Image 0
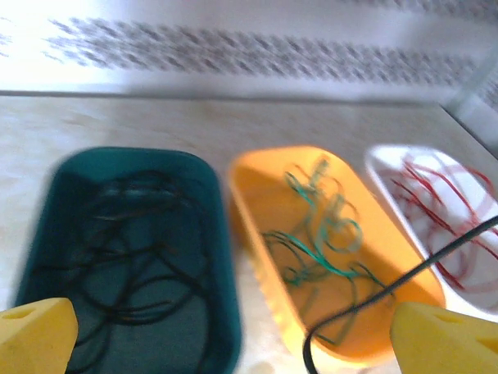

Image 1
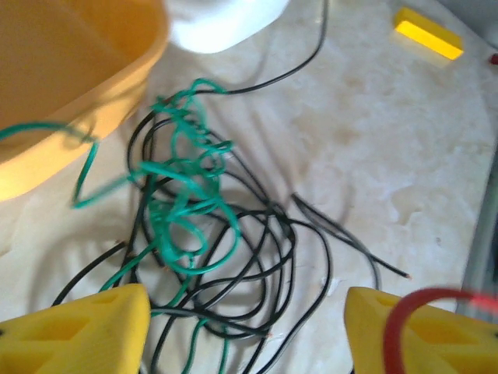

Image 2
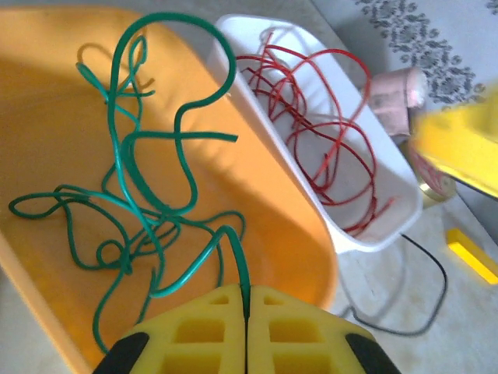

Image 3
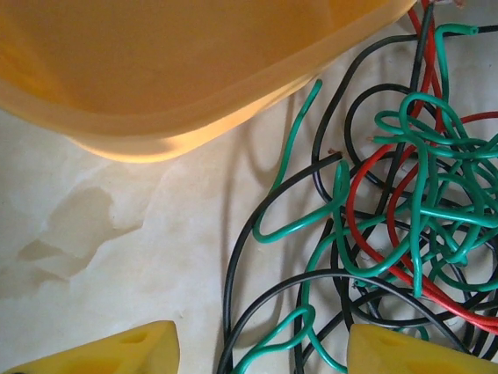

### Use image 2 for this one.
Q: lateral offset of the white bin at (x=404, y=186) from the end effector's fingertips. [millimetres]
163 to the right

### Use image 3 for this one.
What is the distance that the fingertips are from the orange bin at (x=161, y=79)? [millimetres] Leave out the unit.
118

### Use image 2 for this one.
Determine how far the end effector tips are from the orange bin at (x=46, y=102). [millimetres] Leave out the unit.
209

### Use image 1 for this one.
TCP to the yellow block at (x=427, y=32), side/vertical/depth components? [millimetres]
218 to the right, 82 up, 343 forward

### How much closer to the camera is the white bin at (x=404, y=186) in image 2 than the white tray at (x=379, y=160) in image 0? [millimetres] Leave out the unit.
146

